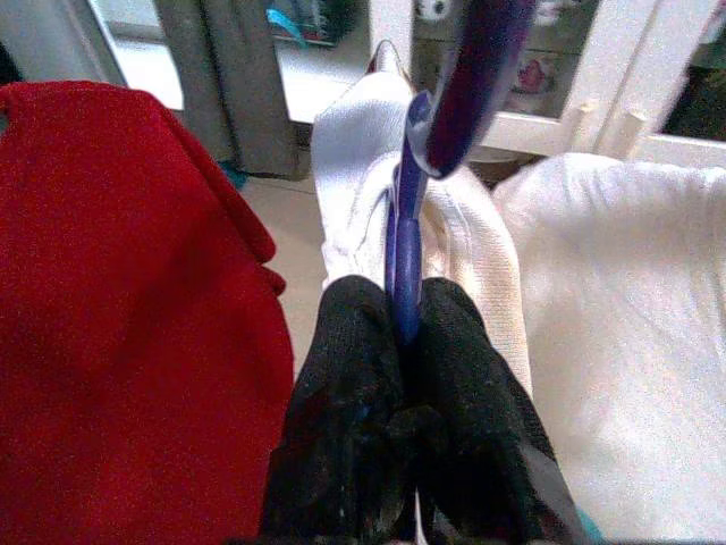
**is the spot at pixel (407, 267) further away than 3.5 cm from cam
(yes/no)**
Yes

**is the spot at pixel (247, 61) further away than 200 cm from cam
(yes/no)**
No

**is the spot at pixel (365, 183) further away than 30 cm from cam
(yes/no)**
No

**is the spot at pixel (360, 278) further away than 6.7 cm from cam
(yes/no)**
Yes

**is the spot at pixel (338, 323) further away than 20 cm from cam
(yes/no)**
No

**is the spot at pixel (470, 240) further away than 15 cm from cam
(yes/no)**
No

